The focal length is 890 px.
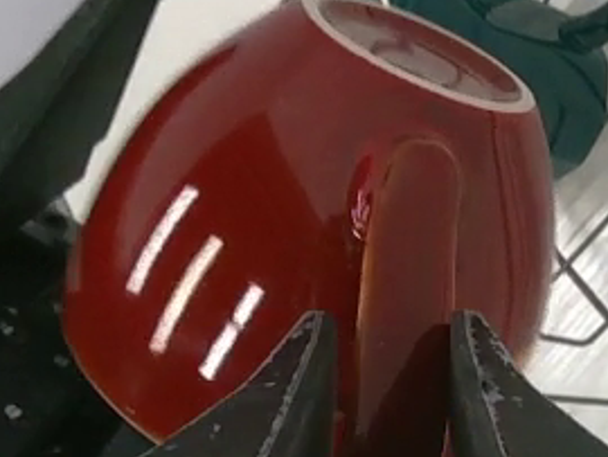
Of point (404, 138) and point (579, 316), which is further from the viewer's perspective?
point (579, 316)

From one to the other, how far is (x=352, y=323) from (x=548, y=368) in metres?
0.244

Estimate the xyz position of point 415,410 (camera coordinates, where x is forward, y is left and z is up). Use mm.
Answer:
(136, -17, -28)

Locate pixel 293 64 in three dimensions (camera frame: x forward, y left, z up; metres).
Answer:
(0.168, 0.002, 0.031)

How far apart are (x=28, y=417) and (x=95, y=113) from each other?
7.3 cm

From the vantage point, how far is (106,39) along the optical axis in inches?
8.04

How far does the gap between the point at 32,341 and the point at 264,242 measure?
7.5cm

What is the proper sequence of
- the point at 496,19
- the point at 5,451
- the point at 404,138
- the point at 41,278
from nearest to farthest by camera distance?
the point at 404,138, the point at 5,451, the point at 41,278, the point at 496,19

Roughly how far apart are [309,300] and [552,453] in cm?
7.7

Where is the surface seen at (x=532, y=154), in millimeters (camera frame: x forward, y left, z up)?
(182, -48, 16)

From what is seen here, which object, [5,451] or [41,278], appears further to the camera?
[41,278]

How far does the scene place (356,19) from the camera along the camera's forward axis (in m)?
0.180

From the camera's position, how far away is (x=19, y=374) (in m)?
0.201

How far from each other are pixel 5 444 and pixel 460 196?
0.353 ft

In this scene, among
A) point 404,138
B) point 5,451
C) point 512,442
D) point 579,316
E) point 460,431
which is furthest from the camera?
point 579,316

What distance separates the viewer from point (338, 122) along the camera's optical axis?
0.162 meters

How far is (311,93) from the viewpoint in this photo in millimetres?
164

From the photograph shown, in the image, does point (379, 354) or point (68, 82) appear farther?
point (68, 82)

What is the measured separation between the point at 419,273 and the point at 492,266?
3.2 cm

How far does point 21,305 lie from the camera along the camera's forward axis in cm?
21.3

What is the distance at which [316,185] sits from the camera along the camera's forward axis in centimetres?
15.9

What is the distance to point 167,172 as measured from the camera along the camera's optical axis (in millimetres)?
171

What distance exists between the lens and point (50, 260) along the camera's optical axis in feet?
0.739
